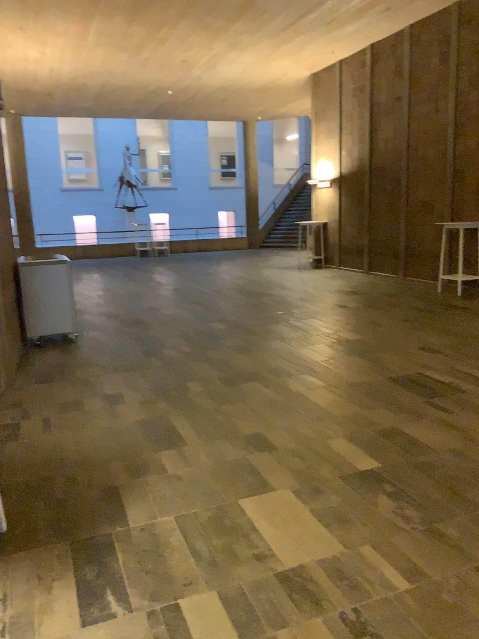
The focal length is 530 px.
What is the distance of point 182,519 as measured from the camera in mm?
2674

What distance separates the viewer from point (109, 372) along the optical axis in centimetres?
494

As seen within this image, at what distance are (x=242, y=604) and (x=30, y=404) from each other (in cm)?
284

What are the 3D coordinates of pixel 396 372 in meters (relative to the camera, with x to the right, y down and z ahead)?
(1.46, 0.55, 4.91)

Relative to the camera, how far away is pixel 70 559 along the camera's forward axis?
7.87ft

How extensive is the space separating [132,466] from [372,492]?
4.64 feet

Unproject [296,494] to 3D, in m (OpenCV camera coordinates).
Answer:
(0.32, 0.98, 2.86)

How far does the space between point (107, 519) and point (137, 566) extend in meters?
0.43

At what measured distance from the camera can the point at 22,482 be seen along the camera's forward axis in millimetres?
3086

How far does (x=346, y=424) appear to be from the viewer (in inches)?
148

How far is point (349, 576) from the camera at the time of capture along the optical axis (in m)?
2.21

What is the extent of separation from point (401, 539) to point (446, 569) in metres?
0.25

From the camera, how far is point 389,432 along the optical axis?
3625mm

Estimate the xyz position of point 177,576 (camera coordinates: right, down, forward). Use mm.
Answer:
(-260, 1121, 2250)

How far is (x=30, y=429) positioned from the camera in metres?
3.83

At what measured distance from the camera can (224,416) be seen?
3.95m
